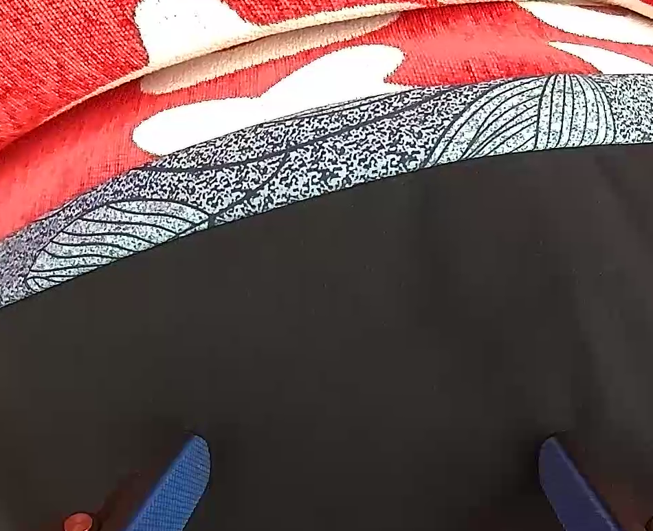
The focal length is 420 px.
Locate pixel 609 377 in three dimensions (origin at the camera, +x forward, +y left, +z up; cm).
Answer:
(10.3, -8.4, -3.2)

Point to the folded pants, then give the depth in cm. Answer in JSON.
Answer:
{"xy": [370, 362], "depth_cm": 11.9}

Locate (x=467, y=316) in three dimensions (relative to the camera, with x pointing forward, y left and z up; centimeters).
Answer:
(11.9, -4.1, -1.4)

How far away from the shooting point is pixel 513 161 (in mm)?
134

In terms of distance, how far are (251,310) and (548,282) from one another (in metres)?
0.093

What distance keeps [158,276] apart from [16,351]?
8.0 cm

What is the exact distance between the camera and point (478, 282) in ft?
0.399

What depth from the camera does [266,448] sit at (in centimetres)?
11.5

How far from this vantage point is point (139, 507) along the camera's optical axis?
0.074 meters

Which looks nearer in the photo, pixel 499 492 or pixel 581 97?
pixel 499 492

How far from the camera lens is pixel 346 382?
0.118m

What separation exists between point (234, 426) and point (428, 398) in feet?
0.191

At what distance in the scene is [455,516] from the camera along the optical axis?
0.320 feet

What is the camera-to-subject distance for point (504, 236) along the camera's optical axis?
0.411 ft

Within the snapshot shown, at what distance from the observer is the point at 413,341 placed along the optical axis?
119mm

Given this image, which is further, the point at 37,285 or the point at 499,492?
the point at 37,285

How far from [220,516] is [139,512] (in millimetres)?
43
